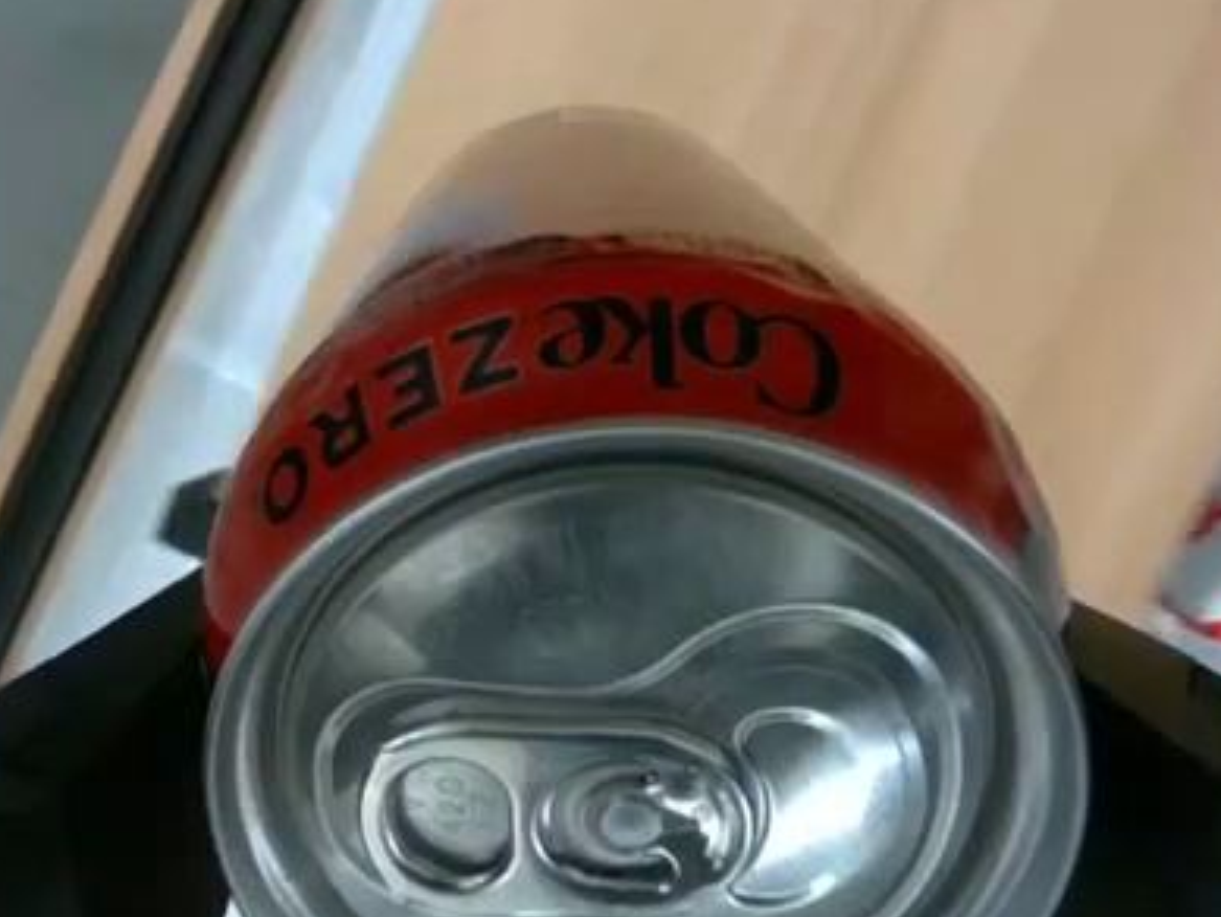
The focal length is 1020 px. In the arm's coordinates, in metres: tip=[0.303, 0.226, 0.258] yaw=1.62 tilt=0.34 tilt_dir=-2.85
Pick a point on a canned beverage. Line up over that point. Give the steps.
Canned beverage: at (651, 708)
Going straight down, the gripper lands at: (560, 580)
Gap right in the image ≈ 0.006 m
Gap up in the image ≈ 0.000 m
Image right, in the arm's axes = (cos(yaw), sin(yaw)) = (cos(1.62), sin(1.62)) = (-0.049, 0.999)
Image up, in the arm's axes = (-sin(yaw), cos(yaw)) = (-0.999, -0.049)
Move = gap right × image right + gap up × image up = 0.006 × (-0.049, 0.999) + 0.000 × (-0.999, -0.049) = (0.000, 0.006) m
Target = tip + move = (0.303, 0.226) + (0.000, 0.006) = (0.303, 0.232) m
Length of the move = √(0.000² + 0.006²) = 0.006 m
Lined up before the move (within 0.02 m)? 0.006 < 0.02, so yes
